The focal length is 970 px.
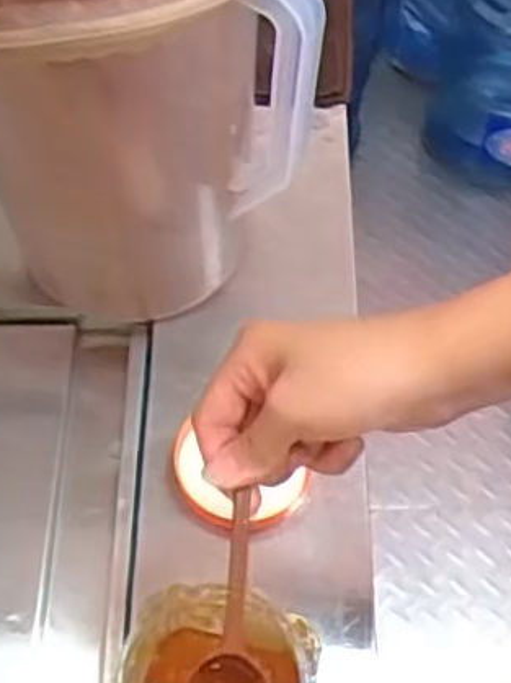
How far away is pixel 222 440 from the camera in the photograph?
434mm

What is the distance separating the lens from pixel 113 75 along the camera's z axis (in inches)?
18.50

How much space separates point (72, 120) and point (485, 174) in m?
1.354

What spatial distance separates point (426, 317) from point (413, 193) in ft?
4.536

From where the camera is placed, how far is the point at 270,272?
689 mm

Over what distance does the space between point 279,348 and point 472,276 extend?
1.276 metres

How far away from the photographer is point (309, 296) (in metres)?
0.693

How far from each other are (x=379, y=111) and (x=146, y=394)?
122.8 centimetres

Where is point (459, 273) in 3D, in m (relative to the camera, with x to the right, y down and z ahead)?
(0.344, -0.114, 1.622)

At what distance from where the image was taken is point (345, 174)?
2.469 feet

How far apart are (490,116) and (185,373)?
1.119 meters

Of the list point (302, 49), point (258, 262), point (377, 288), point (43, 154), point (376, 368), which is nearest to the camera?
point (376, 368)

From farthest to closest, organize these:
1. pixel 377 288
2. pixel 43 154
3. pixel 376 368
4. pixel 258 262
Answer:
1. pixel 377 288
2. pixel 258 262
3. pixel 43 154
4. pixel 376 368

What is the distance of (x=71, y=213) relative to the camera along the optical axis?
555 mm

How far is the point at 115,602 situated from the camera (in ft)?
1.891

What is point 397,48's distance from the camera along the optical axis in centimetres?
169.3

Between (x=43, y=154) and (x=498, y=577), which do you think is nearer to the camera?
(x=43, y=154)

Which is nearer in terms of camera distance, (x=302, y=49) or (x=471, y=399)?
(x=471, y=399)

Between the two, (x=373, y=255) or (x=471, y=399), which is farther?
(x=373, y=255)

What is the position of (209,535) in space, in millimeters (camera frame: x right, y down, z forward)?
(-28, 118, 594)

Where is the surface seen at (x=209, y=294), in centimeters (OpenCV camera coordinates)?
(-3.1, -3.2, 66.4)

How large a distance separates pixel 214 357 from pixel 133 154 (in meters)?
0.169

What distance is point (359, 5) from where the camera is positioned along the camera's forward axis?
1.555 meters
